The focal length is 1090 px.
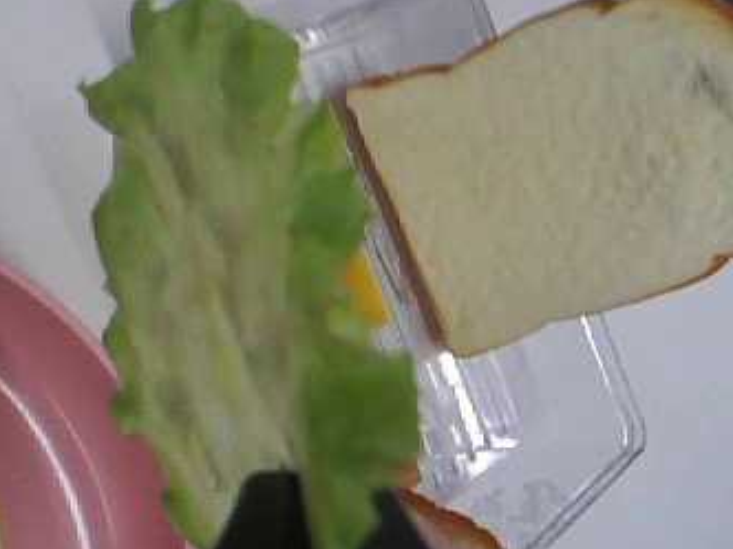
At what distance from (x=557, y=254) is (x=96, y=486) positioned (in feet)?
0.573

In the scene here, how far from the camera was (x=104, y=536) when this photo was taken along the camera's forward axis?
0.936 feet

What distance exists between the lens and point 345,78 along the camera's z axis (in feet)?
1.293

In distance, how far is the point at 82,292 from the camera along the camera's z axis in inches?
12.28

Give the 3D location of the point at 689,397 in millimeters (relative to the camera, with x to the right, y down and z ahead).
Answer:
(155, 59, 536)

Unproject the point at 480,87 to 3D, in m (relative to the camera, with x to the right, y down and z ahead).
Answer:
(0.038, -0.063, 0.369)

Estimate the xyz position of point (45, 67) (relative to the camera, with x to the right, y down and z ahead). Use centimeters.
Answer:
(-9.4, -6.1, 31.6)

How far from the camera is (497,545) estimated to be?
0.904ft

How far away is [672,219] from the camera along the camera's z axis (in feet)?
1.180

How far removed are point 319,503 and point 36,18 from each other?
0.250 m

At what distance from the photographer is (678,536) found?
511 mm

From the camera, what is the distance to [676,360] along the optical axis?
0.533 meters

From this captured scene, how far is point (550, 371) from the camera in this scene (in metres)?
0.448

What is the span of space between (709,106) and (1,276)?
0.221m

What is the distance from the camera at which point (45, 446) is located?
0.281m

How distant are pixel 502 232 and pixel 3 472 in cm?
18.5
